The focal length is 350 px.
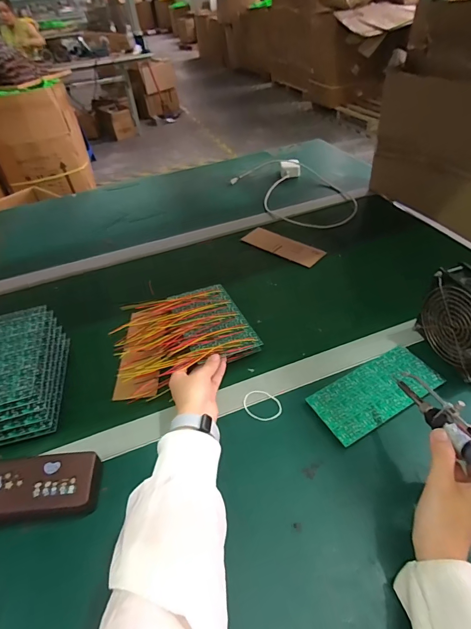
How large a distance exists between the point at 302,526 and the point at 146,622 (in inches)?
7.78

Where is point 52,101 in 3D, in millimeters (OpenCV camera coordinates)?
(-1105, -1286, 2134)

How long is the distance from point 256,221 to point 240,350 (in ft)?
1.345

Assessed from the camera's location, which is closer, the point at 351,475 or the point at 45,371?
the point at 351,475

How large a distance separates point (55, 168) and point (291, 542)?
2632mm

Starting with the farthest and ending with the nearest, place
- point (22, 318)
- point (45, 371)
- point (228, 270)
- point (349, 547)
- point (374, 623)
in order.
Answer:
point (228, 270) → point (22, 318) → point (45, 371) → point (349, 547) → point (374, 623)

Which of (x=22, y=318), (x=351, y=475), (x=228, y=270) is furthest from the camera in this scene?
(x=228, y=270)

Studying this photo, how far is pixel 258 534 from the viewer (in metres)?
0.369

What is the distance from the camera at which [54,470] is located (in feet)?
1.323

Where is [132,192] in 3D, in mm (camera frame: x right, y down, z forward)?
(-293, -348, 1006)

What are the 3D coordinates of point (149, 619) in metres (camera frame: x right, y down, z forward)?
(-0.056, 0.198, 0.230)

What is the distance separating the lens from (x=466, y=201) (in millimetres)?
691

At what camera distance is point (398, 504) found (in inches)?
15.26

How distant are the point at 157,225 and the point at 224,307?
427 mm

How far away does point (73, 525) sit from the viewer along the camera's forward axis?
0.385m

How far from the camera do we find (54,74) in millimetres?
2274

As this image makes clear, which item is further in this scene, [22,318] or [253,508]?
[22,318]

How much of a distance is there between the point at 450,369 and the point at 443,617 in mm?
303

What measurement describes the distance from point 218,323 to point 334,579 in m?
0.351

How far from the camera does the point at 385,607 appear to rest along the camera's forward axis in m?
0.324

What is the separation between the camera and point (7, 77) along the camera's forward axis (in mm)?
2088

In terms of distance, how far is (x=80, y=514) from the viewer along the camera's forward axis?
39.4 cm

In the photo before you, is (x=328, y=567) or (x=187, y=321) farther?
(x=187, y=321)
